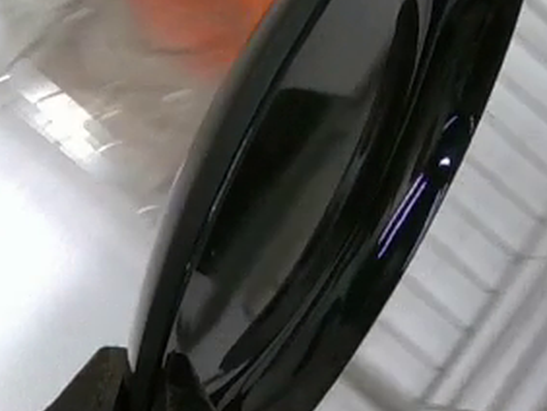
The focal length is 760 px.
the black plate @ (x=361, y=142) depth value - 0.203m
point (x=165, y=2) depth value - 0.350m
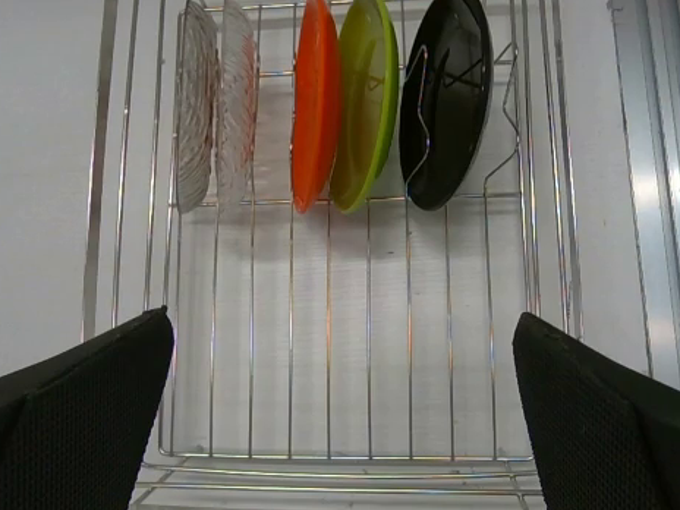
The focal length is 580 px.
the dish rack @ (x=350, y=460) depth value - 0.440m
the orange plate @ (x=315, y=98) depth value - 0.344m
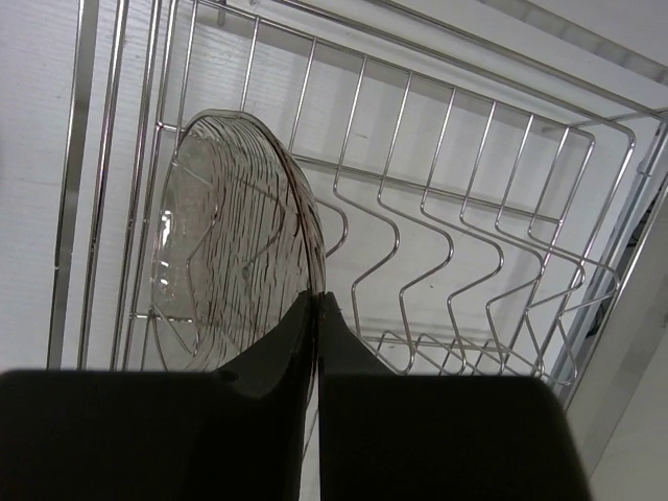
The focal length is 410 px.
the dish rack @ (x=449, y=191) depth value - 0.292m
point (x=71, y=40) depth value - 0.205m
